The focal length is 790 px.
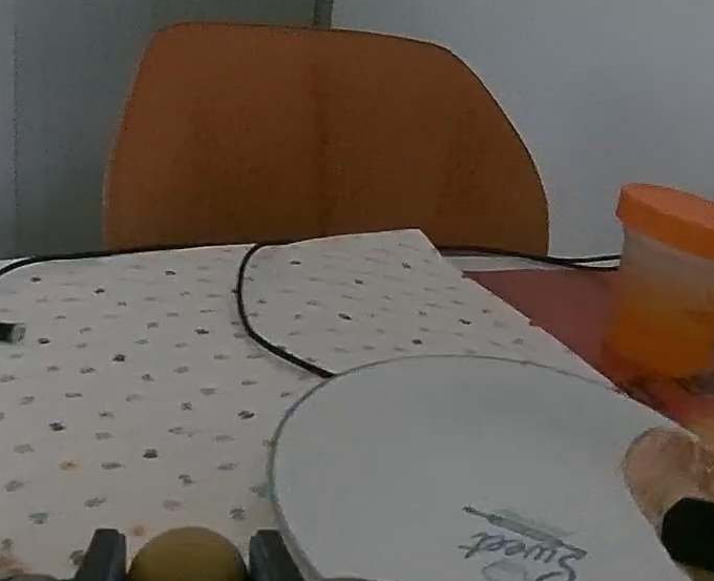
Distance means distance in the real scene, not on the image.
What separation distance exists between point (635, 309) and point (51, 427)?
36.8 centimetres

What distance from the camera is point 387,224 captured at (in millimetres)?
836

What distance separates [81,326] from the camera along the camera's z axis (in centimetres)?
42.2

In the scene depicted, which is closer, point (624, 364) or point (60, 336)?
point (60, 336)

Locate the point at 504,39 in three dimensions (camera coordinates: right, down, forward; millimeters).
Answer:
(265, -430, 1289)

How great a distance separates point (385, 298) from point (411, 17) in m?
1.146

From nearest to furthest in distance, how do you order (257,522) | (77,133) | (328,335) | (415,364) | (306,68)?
(257,522) < (415,364) < (328,335) < (306,68) < (77,133)

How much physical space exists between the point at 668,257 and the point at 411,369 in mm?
217

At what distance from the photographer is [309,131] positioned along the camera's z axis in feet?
2.626

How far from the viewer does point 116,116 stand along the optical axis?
1.645 m

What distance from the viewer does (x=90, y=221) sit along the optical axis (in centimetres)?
170.3

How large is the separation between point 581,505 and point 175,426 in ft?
0.614

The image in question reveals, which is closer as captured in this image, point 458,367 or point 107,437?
point 107,437

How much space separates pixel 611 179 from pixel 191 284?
810 mm

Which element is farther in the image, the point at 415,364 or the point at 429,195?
the point at 429,195

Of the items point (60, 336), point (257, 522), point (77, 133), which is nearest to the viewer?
point (257, 522)

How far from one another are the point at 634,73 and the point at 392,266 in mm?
675

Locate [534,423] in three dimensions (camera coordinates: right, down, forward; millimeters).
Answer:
(85, 61, 359)

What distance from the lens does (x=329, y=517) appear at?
0.878 ft

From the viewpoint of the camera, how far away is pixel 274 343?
17.26 inches

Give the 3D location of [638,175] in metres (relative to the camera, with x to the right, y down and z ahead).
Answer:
(0.411, -0.168, 1.074)

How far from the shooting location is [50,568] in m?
0.248

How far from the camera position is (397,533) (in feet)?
0.953
